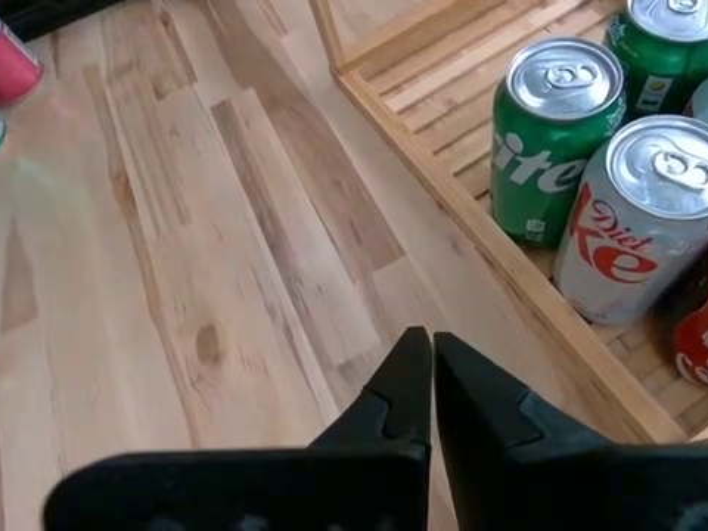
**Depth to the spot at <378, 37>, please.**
About 41.1 cm.

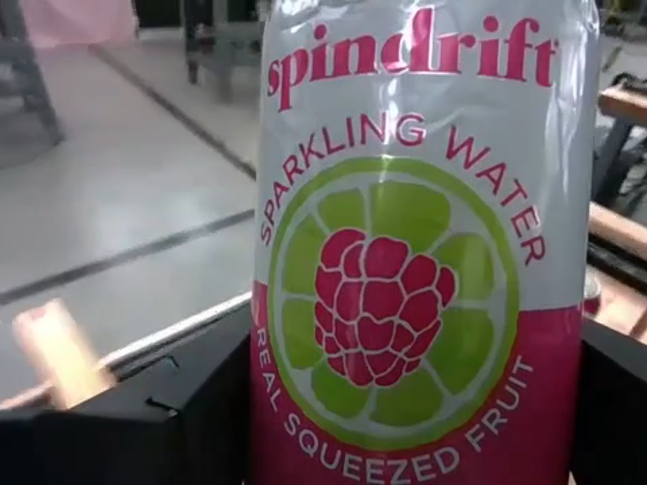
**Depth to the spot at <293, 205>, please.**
About 7.2 cm.

